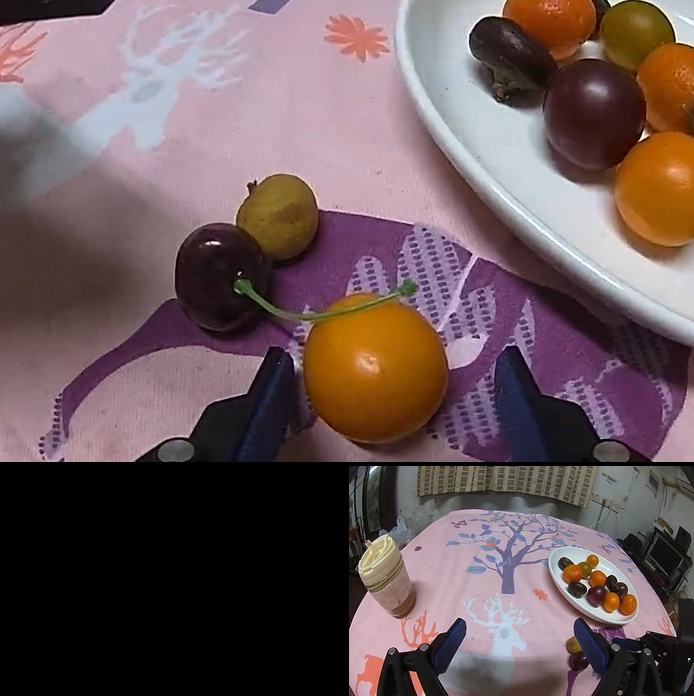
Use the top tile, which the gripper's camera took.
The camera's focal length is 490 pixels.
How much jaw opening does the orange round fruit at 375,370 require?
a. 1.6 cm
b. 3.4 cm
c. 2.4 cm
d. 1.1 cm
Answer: b.
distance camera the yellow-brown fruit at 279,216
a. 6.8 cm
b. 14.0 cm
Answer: b.
